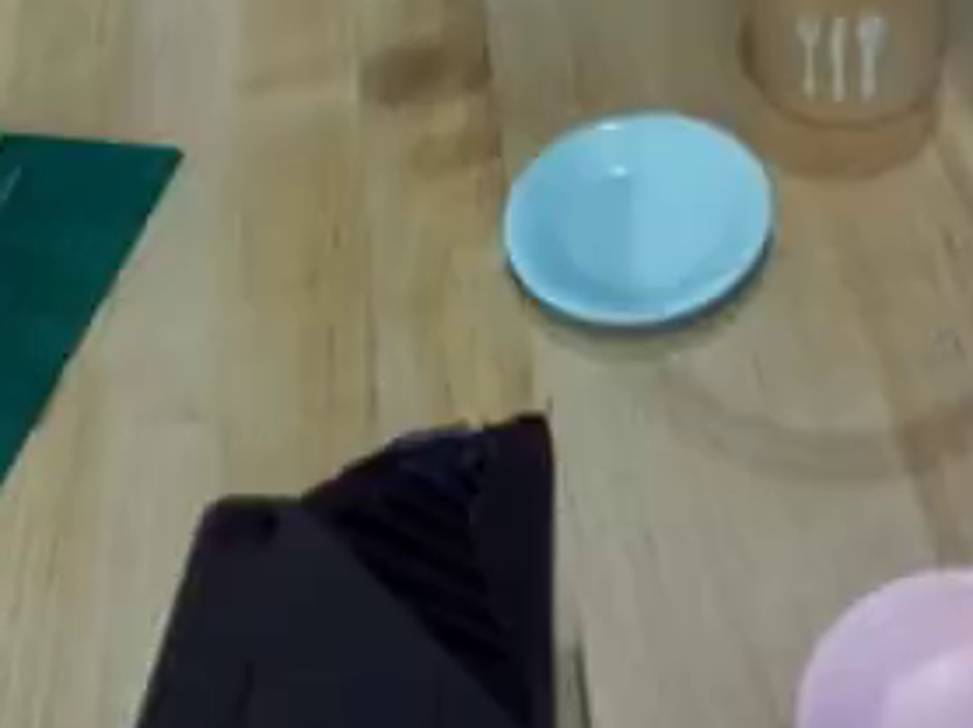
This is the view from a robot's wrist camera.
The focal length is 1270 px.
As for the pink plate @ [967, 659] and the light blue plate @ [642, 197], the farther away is the light blue plate.
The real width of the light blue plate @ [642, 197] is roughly 3.1 inches.
